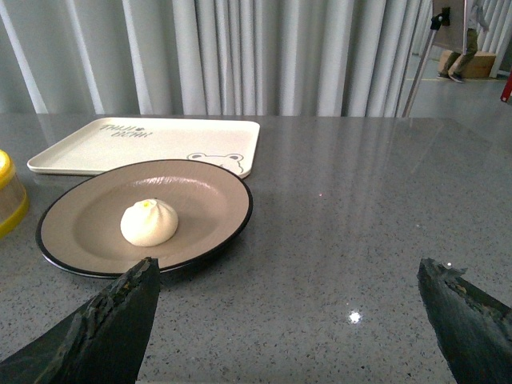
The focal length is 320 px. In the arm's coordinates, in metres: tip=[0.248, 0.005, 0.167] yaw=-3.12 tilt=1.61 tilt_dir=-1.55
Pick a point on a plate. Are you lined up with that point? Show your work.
Plate: at (88, 232)
Spot straight below the gripper: below the picture
Error right in the picture ≈ -0.191 m
Error up in the picture ≈ 0.201 m
Picture right, in the arm's axes = (cos(yaw), sin(yaw)) = (cos(-3.12), sin(-3.12)) = (-1.000, -0.022)
Picture up, in the arm's axes = (-sin(yaw), cos(yaw)) = (0.022, -1.000)
Move = error right × picture right + error up × picture up = -0.191 × (-1.000, -0.022) + 0.201 × (0.022, -1.000) = (0.195, -0.197) m
Goal = tip + move = (0.248, 0.005) + (0.195, -0.197) = (0.443, -0.192) m
Length of the move = √(0.195² + (-0.197)²) = 0.277 m
Lined up (within 0.02 m)? 0.277 ≥ 0.02, so no
